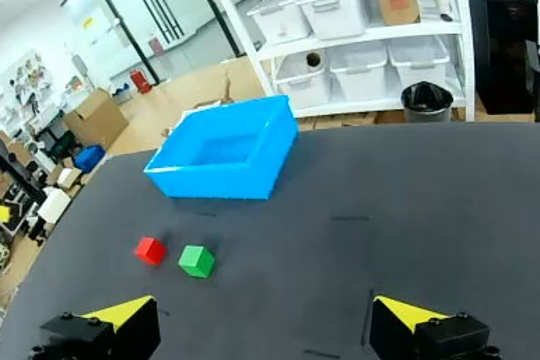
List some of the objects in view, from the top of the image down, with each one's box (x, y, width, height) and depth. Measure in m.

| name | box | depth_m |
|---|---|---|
| white metal shelf | [256, 20, 206, 40] | 1.151 |
| white plastic storage box | [389, 36, 64, 56] | 1.322 |
| white plastic storage box | [329, 42, 59, 59] | 1.356 |
| white plastic storage box | [274, 52, 58, 59] | 1.540 |
| black trash can | [402, 81, 51, 42] | 1.268 |
| cardboard box | [63, 88, 66, 62] | 2.924 |
| blue plastic bin | [144, 95, 154, 104] | 0.529 |
| blue plastic bin | [74, 146, 31, 28] | 2.802 |
| cardboard box | [57, 168, 26, 21] | 2.694 |
| red cube | [134, 237, 34, 29] | 0.401 |
| green cube | [178, 245, 36, 34] | 0.349 |

